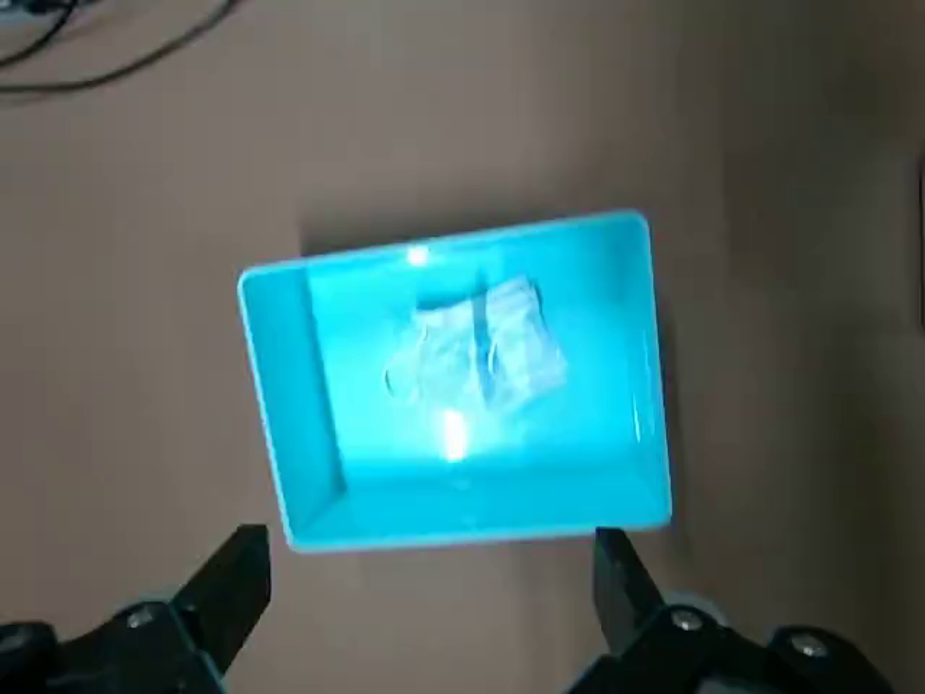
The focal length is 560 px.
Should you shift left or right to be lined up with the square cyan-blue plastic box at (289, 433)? Should be left.
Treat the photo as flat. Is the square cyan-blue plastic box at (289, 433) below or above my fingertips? In the photo, the square cyan-blue plastic box at (289, 433) is above the fingertips.
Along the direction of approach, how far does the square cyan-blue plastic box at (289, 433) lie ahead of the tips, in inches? 13 inches in the pointing direction.
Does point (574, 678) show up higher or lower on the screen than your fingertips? Point (574, 678) is lower in the photo.
